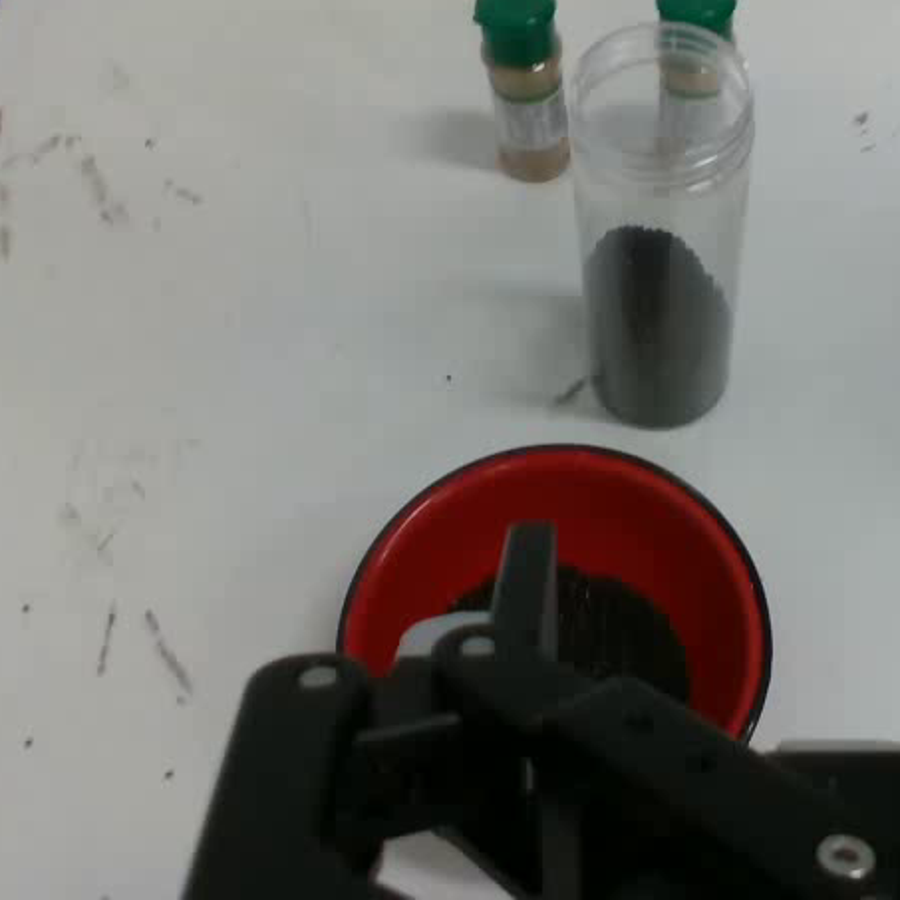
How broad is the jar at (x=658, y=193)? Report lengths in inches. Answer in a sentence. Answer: I'd say 2.4 inches.
